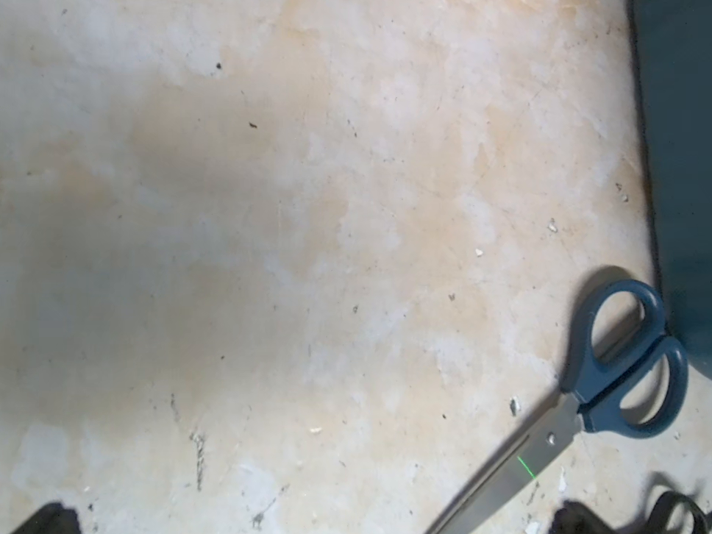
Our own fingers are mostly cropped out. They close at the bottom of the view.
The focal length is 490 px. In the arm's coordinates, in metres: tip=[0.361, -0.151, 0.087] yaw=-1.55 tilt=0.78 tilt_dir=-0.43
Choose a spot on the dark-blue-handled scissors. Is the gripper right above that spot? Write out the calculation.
Dark-blue-handled scissors: pixel (597, 380)
Where the gripper would land: (237, 460)
Error right in the picture ≈ 0.154 m
Error up in the picture ≈ 0.021 m
Picture right, in the arm's axes = (cos(yaw), sin(yaw)) = (cos(-1.55), sin(-1.55)) = (0.021, -1.000)
Picture up, in the arm's axes = (-sin(yaw), cos(yaw)) = (1.000, 0.021)
Move = error right * picture right + error up * picture up = 0.154 * (0.021, -1.000) + 0.021 * (1.000, 0.021) = (0.024, -0.154) m
Goal = tip + move = (0.361, -0.151) + (0.024, -0.154) = (0.385, -0.305) m
Distance to move = sqrt(0.024^2 + (-0.154)^2) = 0.156 m
Lined up (within 0.02 m)? 0.156 >= 0.02, so no
